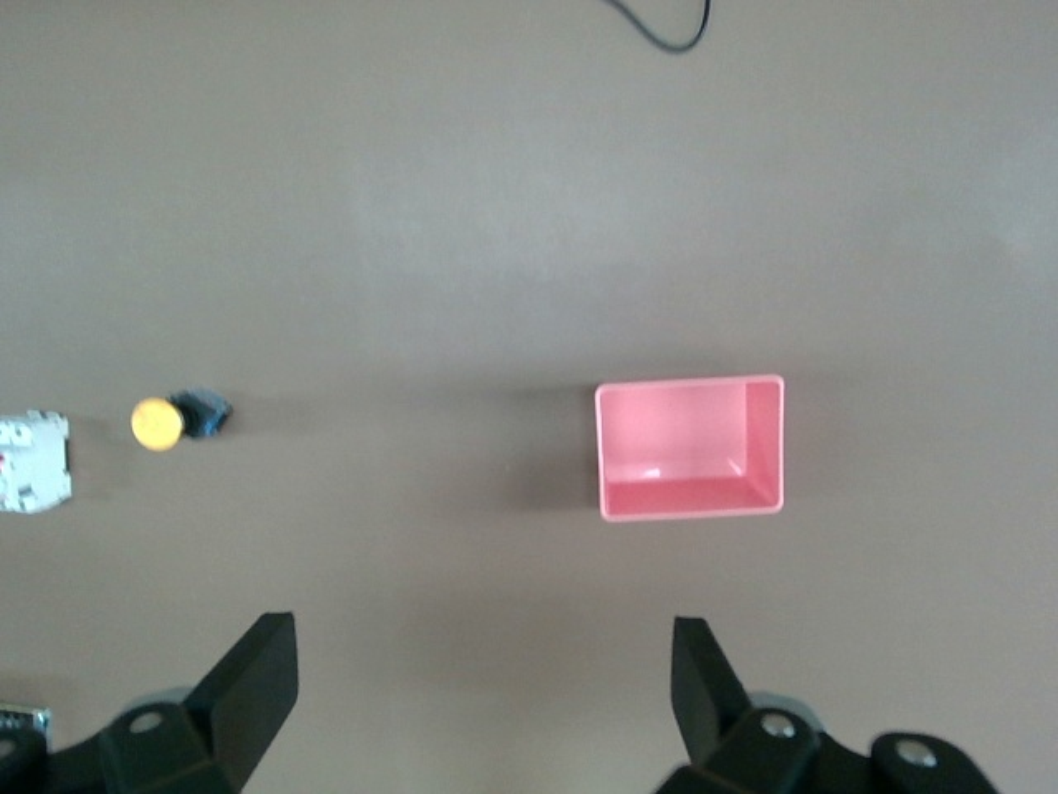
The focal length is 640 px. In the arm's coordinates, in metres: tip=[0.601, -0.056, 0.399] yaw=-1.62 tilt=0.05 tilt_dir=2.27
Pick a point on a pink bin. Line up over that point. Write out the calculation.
Pink bin: pixel (688, 447)
Where the gripper would land: (533, 398)
Gap right in the image ≈ 0.135 m
Gap up in the image ≈ -0.045 m
Image right, in the arm's axes = (cos(yaw), sin(yaw)) = (cos(-1.62), sin(-1.62)) = (-0.049, -0.999)
Image up, in the arm's axes = (-sin(yaw), cos(yaw)) = (0.999, -0.049)
Move = gap right · image right + gap up · image up = 0.135 · (-0.049, -0.999) + (-0.045) · (0.999, -0.049) = (-0.052, -0.133) m
New position = tip + move = (0.601, -0.056) + (-0.052, -0.133) = (0.549, -0.189) m
Length of the move = √((-0.052)² + (-0.133)²) = 0.143 m
Lined up already (within 0.02 m)? 0.143 ≥ 0.02, so no
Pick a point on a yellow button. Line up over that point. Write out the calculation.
Yellow button: pixel (156, 417)
Where the gripper would land: (533, 398)
Gap right in the image ≈ -0.288 m
Gap up in the image ≈ 0.001 m
Image right, in the arm's axes = (cos(yaw), sin(yaw)) = (cos(-1.62), sin(-1.62)) = (-0.049, -0.999)
Image up, in the arm's axes = (-sin(yaw), cos(yaw)) = (0.999, -0.049)
Move = gap right · image right + gap up · image up = -0.288 · (-0.049, -0.999) + 0.001 · (0.999, -0.049) = (0.015, 0.288) m
New position = tip + move = (0.601, -0.056) + (0.015, 0.288) = (0.616, 0.232) m
Length of the move = √(0.015² + 0.288²) = 0.288 m
Lined up already (within 0.02 m)? 0.288 ≥ 0.02, so no
